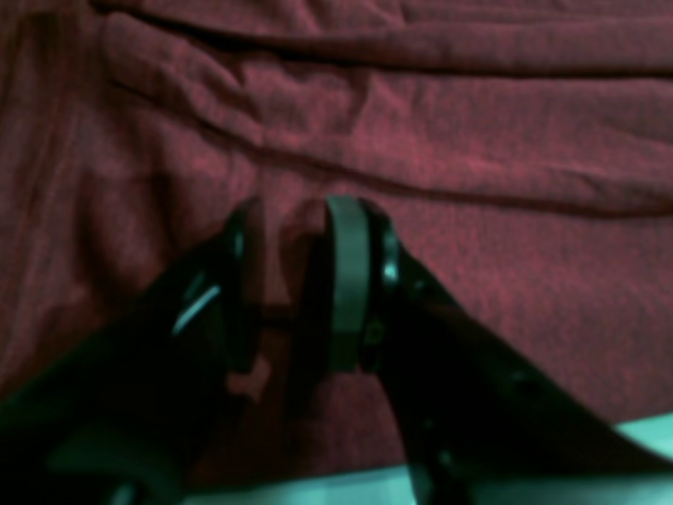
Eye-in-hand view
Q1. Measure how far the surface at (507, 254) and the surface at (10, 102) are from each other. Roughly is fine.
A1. I'd say 16 centimetres.

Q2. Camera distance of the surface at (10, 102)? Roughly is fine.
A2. Estimated at 11 centimetres.

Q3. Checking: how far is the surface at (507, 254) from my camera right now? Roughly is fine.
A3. I'd say 13 centimetres.

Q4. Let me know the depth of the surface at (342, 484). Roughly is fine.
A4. The surface at (342, 484) sits about 11 centimetres away.

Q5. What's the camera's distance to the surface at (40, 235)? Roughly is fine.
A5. 11 centimetres or so.

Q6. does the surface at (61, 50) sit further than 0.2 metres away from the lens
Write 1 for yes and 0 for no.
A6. 0

